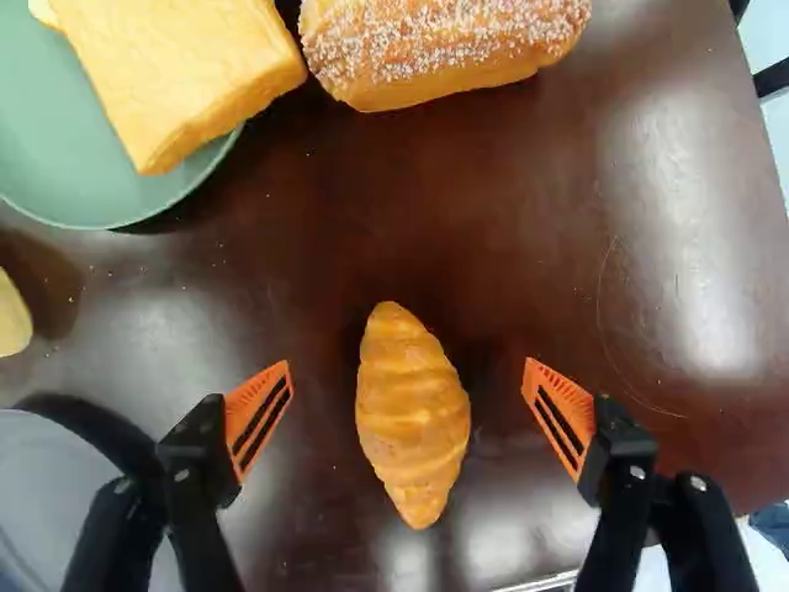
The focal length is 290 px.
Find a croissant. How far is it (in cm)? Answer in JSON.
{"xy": [412, 400], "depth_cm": 15.7}
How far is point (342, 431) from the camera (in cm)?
20.8
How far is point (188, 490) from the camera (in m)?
0.098
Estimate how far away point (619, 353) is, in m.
0.185
